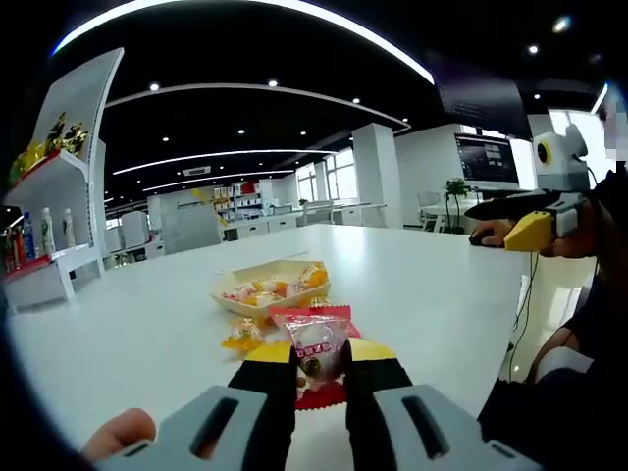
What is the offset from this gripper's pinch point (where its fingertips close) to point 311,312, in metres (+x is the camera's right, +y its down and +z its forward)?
(-0.003, -0.008, -0.008)

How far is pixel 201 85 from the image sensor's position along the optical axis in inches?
72.07

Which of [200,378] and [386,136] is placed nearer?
[200,378]

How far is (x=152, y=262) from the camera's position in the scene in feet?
2.45

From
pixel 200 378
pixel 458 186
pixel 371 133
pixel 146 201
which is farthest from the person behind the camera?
pixel 146 201

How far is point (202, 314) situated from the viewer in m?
0.29

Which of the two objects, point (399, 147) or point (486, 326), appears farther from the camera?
point (399, 147)

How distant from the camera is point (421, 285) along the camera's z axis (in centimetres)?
31.8

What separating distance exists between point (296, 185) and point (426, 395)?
19.009 feet

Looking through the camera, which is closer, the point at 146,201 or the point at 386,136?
the point at 386,136

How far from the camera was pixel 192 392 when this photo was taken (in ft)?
0.42

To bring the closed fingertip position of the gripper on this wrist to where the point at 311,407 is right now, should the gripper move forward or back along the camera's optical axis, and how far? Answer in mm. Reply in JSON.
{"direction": "back", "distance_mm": 45}

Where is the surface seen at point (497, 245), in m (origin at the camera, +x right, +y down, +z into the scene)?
(0.481, 0.017, 0.414)

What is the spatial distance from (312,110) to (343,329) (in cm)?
431.3

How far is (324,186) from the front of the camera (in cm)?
543.7

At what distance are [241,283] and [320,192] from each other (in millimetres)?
5250

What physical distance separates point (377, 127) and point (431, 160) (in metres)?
1.50

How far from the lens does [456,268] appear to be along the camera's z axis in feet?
1.16

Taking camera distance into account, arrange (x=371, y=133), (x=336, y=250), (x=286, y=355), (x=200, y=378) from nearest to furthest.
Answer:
(x=286, y=355) → (x=200, y=378) → (x=336, y=250) → (x=371, y=133)

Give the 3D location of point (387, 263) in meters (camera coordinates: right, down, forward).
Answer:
(0.151, 0.055, 0.454)

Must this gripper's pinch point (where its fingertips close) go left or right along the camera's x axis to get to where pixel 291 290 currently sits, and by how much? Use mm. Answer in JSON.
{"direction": "left", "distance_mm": 42}

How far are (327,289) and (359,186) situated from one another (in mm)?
4427

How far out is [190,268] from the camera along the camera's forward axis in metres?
0.59

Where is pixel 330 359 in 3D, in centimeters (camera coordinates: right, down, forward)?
(0.5, 5.9, 9.0)

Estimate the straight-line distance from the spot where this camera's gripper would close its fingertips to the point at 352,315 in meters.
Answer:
0.16

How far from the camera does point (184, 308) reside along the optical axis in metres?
0.31

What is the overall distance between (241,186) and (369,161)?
346.3 centimetres
